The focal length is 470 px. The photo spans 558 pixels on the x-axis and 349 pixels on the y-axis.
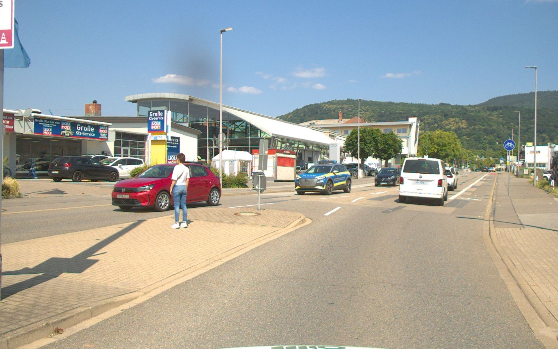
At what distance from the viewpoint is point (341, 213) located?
1508 cm

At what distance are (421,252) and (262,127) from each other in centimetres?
4644

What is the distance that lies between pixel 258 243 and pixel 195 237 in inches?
57.4

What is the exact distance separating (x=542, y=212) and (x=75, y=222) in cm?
1489

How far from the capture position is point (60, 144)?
39182mm

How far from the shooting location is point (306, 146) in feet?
201

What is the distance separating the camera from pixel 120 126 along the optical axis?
39.2 metres

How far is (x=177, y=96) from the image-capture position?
59.9 m

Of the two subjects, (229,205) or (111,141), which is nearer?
(229,205)

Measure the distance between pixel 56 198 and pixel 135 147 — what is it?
90.7 ft

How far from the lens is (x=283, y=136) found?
56.7 meters

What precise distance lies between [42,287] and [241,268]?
272cm

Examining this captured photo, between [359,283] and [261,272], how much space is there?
153 centimetres

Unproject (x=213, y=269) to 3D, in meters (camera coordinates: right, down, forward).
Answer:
(-1.06, 1.40, 7.09)

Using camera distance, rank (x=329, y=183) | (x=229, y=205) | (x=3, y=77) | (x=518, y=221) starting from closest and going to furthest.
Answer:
(x=3, y=77) → (x=518, y=221) → (x=229, y=205) → (x=329, y=183)

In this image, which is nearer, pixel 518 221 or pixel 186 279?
pixel 186 279

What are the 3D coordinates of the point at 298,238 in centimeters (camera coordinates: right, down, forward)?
(33, 135, 1000)

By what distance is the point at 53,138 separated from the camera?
32982 millimetres

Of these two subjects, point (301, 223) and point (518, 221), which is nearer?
point (301, 223)

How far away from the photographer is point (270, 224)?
1151 cm

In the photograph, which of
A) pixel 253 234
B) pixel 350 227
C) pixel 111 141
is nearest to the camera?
pixel 253 234

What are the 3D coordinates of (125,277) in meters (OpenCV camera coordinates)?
(-2.18, 1.39, 6.48)

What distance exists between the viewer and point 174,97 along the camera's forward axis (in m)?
60.0
